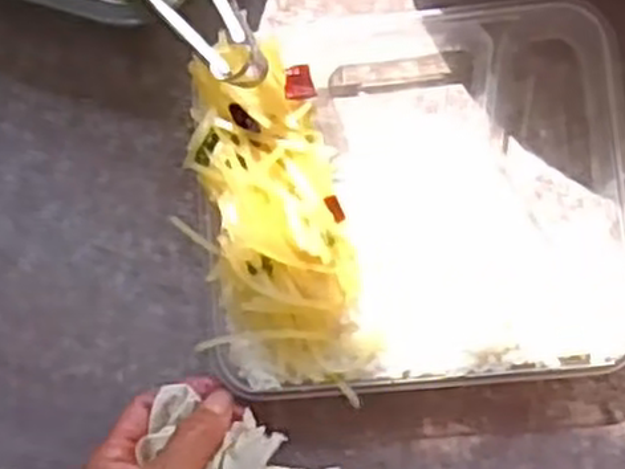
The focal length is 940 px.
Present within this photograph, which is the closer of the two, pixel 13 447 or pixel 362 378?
pixel 362 378

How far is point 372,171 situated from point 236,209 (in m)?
0.08

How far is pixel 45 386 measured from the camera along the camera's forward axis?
511 mm

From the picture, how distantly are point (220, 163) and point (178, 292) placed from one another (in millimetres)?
80

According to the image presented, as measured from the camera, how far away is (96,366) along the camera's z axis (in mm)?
507

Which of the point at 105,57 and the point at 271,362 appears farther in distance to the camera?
the point at 105,57

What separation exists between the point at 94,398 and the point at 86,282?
0.200ft

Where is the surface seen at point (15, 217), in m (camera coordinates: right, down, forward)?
(-0.161, -0.009, 0.519)

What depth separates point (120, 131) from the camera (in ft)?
1.68

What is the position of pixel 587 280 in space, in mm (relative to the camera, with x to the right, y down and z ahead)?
(131, 22, 446)

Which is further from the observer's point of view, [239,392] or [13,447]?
[13,447]

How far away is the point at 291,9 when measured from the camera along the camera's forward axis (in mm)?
500

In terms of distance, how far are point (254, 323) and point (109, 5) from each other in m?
0.17

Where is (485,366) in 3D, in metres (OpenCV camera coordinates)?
(0.081, 0.062, 0.444)

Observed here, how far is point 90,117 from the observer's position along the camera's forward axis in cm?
51.6

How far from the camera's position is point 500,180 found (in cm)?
46.8

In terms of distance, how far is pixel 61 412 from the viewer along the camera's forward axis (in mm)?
507

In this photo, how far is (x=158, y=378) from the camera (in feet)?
1.65

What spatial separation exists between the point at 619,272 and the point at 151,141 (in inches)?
9.90

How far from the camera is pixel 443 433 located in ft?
1.57

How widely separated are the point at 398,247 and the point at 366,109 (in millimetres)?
76
